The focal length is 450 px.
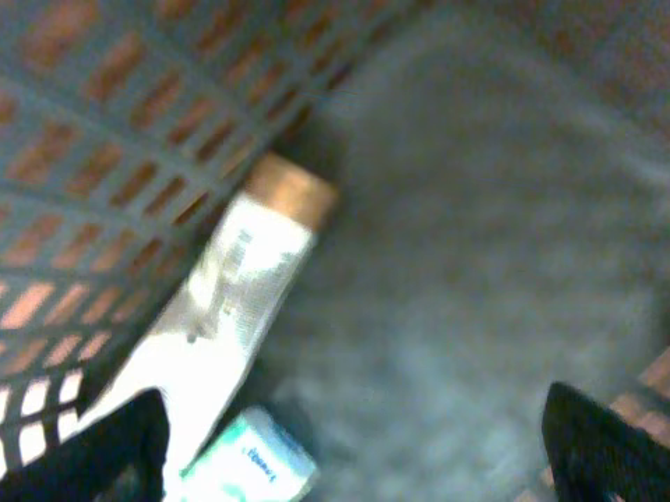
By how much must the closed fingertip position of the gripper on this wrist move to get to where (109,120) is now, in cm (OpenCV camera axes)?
(-8.2, -7.9, 6.6)

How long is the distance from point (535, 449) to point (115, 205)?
0.249 meters

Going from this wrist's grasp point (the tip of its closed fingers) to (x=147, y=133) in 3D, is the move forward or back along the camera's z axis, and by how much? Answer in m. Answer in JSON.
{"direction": "forward", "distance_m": 0.084}

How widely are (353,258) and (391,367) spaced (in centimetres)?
6.8

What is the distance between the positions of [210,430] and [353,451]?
0.084 m

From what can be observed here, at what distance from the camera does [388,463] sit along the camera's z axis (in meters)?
0.263

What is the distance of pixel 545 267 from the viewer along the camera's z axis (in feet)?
0.827

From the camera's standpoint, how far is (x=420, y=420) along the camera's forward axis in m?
0.261

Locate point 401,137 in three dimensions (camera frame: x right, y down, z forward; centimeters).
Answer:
(3.9, -6.7, 26.7)

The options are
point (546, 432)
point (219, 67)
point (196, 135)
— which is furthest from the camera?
point (196, 135)

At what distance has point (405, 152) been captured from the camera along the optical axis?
0.267m

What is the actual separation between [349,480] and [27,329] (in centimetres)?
18.8

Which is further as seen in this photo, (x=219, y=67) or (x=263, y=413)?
(x=263, y=413)

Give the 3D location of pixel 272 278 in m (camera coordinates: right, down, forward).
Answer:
(-0.032, 0.014, 0.240)

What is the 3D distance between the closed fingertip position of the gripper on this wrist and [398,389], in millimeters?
179

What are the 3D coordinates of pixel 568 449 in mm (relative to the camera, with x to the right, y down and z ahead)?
(45, 38, 84)

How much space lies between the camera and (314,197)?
23.9 centimetres

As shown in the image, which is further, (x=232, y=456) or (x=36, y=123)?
(x=232, y=456)

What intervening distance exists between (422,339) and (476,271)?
0.167ft

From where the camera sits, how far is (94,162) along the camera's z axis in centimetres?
17.1

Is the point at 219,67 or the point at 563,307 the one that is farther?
the point at 563,307

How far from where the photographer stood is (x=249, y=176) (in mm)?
249

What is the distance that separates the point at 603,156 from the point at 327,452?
0.235 metres

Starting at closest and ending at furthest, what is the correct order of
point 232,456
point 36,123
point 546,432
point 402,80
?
1. point 546,432
2. point 36,123
3. point 232,456
4. point 402,80

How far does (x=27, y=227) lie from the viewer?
0.559 feet

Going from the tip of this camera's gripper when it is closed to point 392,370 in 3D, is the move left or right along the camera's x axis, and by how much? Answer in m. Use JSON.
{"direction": "right", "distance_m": 0.030}

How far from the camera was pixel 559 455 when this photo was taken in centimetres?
8.8
